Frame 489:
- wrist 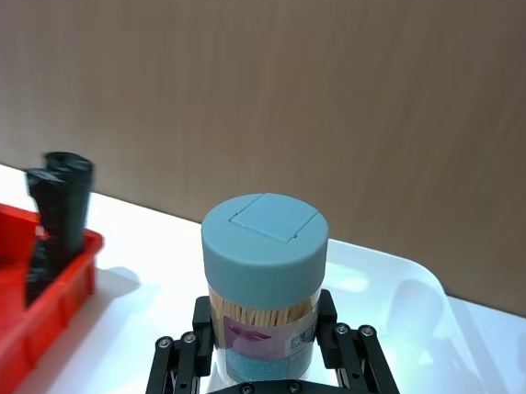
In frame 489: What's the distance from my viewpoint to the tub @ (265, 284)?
11.8 cm.
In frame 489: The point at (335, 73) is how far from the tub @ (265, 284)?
36.8 cm.
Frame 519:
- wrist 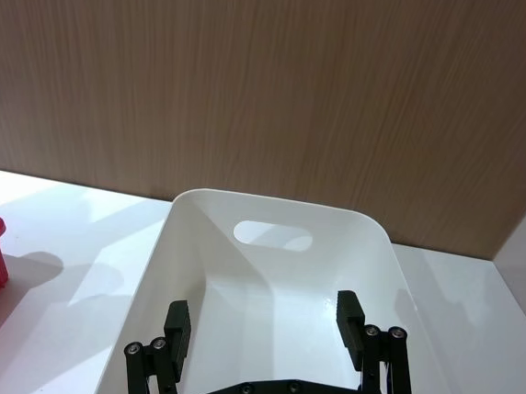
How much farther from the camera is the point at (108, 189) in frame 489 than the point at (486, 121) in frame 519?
14.8 cm.
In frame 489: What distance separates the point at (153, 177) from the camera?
54.6 cm.
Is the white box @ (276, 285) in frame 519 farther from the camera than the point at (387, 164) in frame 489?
No.
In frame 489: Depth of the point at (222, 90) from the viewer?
46.4 cm.
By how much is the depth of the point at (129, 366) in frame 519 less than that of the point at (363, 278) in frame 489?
27.7 cm.
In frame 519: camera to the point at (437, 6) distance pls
35.9 cm.
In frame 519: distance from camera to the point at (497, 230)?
50.7 cm.
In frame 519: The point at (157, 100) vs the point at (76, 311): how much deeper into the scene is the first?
9.4 cm.
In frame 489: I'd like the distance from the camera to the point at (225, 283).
12.3 cm.
